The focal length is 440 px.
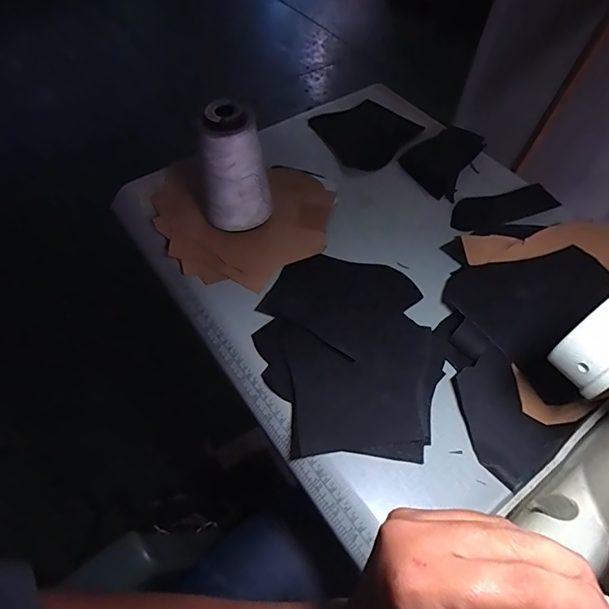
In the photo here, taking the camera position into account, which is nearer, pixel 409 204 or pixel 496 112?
pixel 409 204

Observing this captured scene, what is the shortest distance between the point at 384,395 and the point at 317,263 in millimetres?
187

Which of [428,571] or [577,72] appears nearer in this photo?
[428,571]

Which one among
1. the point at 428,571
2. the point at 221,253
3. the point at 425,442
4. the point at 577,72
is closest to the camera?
the point at 428,571

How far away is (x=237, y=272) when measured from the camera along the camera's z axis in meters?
0.526

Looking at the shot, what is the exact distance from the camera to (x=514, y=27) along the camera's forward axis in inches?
40.83

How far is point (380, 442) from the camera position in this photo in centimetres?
40.8

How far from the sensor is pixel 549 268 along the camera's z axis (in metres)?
0.499

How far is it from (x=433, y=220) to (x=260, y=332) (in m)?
0.284

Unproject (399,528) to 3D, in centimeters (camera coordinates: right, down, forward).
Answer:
(4.8, 11.2, 21.9)

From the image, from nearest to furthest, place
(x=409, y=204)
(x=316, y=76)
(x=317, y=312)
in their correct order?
(x=317, y=312) → (x=409, y=204) → (x=316, y=76)

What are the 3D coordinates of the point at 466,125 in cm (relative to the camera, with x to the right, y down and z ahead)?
(44.2, -49.0, 119.5)

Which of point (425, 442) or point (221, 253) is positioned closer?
point (425, 442)

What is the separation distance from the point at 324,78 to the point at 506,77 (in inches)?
61.96

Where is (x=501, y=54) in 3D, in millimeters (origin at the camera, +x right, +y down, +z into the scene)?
(487, -616, 1080)

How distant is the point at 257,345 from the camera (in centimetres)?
46.8

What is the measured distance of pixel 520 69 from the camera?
1060 mm

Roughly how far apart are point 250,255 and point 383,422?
0.253 m

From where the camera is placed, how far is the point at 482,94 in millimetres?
1140

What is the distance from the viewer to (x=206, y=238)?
1.758 feet

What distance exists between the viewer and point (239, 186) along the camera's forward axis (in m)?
0.494

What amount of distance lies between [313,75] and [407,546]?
2.609 m
